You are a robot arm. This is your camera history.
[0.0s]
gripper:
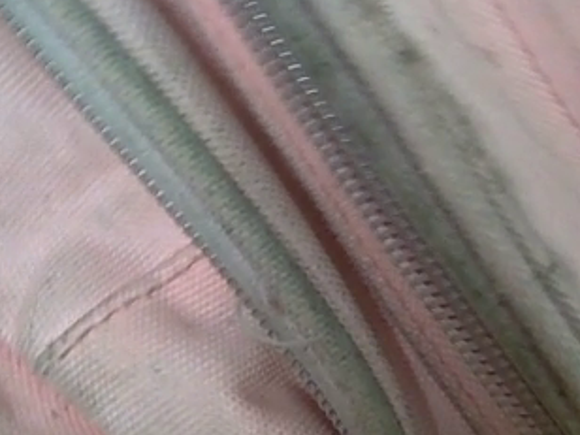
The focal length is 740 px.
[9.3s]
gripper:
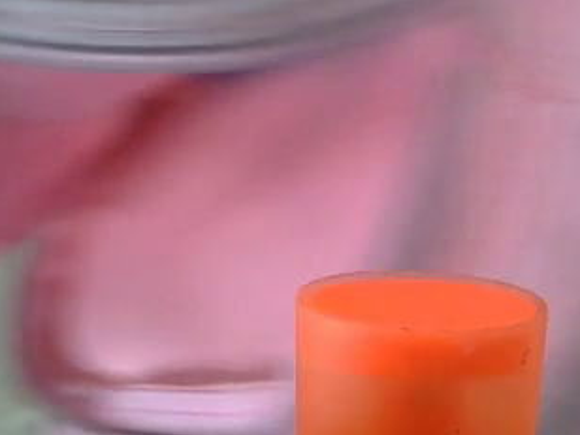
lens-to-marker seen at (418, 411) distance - 6.8 centimeters
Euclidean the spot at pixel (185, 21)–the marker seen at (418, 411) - 10.8 centimeters
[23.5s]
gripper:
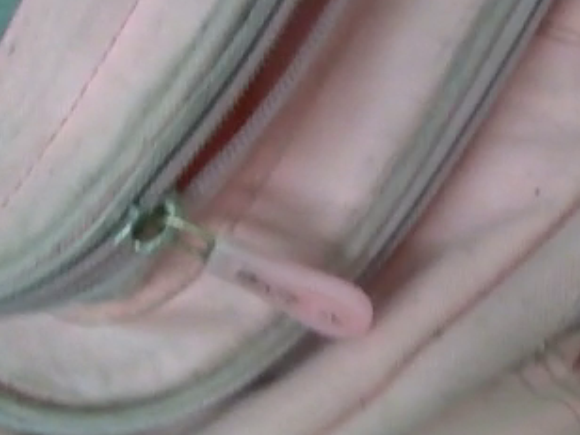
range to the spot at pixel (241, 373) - 14.6 centimeters
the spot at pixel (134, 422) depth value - 15.7 centimeters
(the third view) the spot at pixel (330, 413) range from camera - 14.6 centimeters
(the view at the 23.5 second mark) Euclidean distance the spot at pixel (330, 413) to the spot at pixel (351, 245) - 3.5 centimeters
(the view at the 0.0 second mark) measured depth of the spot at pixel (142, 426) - 9.0 centimeters
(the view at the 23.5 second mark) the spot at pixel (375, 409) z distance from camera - 14.3 centimeters
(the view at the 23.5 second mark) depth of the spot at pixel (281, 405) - 14.9 centimeters
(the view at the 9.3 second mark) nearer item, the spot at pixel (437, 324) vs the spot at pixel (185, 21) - the spot at pixel (437, 324)
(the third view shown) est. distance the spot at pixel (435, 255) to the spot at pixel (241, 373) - 4.4 centimeters
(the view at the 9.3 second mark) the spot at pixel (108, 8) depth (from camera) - 14.9 centimeters
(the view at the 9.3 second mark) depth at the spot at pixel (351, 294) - 8.0 centimeters
